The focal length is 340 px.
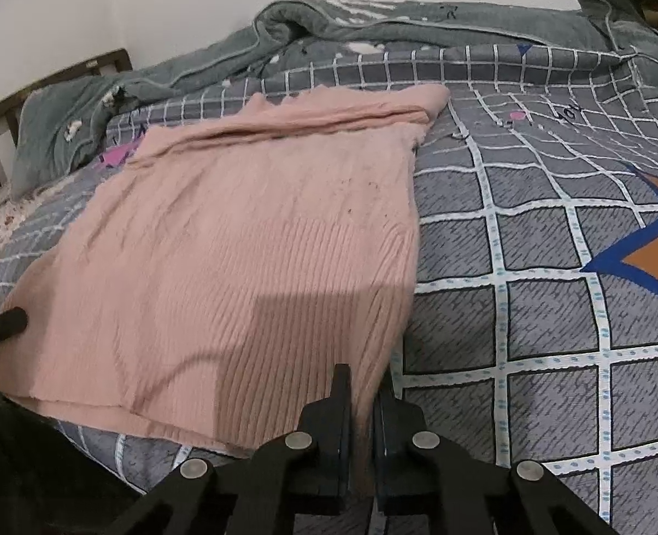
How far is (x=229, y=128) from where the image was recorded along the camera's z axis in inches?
12.37

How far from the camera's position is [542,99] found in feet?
1.055

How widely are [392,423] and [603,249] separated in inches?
4.70

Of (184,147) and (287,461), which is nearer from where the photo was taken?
(287,461)

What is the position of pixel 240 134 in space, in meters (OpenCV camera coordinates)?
(-0.092, -0.135, 0.317)

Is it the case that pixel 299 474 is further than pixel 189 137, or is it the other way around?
pixel 189 137

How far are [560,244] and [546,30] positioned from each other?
0.523 metres

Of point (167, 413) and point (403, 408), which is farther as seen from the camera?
point (167, 413)

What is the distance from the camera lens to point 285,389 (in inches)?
4.56

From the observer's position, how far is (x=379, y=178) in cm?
17.9

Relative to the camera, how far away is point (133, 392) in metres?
0.134

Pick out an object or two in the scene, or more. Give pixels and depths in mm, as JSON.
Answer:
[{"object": "green blanket", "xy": [410, 32], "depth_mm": 456}, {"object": "quilt", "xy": [547, 343], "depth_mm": 102}]

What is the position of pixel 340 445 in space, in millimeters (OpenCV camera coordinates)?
(2, 44, 76)

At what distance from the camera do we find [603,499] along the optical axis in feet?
0.205

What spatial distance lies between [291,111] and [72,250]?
0.818 feet

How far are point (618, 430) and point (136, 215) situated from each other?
0.319 meters

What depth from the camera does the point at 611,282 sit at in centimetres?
10.3

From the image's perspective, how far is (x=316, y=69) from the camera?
49.8 cm
